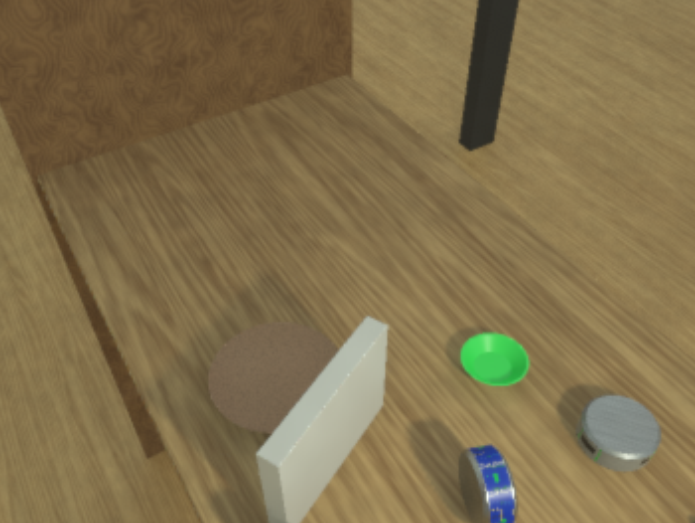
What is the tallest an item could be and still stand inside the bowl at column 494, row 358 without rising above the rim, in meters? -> 0.016
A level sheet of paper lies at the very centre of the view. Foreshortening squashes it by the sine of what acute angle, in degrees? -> 44
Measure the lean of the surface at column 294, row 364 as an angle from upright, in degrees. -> 90
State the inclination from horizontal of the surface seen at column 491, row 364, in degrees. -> 0
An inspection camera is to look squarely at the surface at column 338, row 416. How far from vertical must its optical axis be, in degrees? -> 90
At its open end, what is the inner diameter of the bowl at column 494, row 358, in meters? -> 0.078
